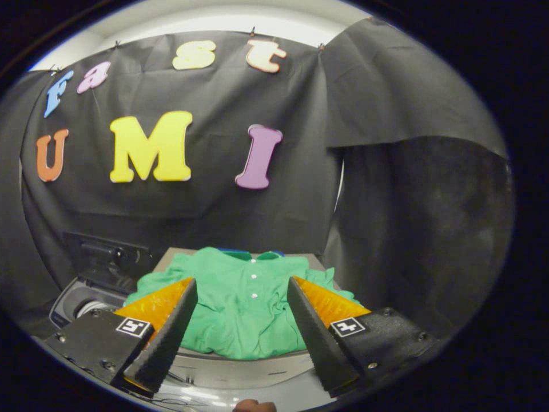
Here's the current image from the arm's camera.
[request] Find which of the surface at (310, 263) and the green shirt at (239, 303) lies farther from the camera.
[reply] The surface at (310, 263).
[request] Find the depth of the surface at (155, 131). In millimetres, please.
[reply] About 553 millimetres.
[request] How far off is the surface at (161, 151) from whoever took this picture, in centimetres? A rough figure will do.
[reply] About 59 centimetres.
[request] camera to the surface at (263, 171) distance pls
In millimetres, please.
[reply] About 733 millimetres.
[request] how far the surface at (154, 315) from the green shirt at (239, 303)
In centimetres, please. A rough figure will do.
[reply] About 17 centimetres.
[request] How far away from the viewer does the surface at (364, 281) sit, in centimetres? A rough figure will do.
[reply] About 56 centimetres.
